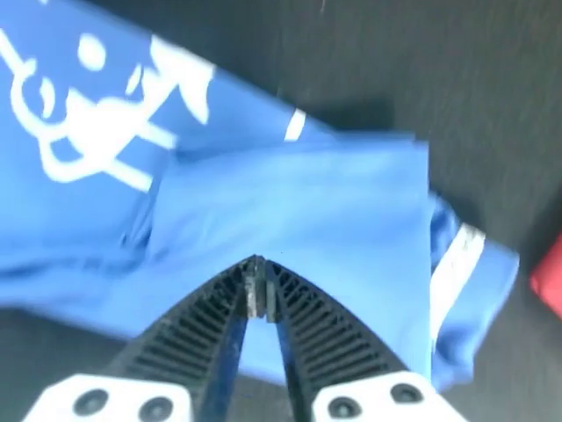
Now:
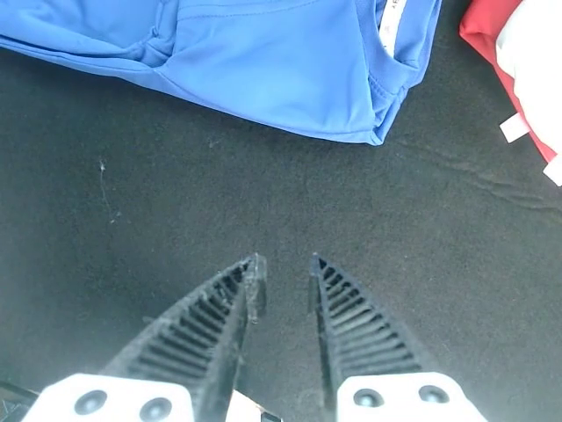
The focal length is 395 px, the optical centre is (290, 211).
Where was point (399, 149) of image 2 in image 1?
hidden
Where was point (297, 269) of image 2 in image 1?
out of view
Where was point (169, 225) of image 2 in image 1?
out of view
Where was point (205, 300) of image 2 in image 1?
on the gripper
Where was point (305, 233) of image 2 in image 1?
out of view
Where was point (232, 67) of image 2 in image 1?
hidden
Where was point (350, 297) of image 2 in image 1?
on the gripper
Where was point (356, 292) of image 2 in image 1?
on the gripper
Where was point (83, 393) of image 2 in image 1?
on the gripper
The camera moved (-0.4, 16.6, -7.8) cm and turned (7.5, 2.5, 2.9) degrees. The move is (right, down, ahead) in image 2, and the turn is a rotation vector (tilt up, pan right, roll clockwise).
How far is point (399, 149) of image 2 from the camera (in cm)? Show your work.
Same point in image 1: hidden, so can't triangulate
Depth ≈ 27.1 cm
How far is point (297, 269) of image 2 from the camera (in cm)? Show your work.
Same point in image 1: out of view, so can't triangulate
Depth ≈ 27.3 cm
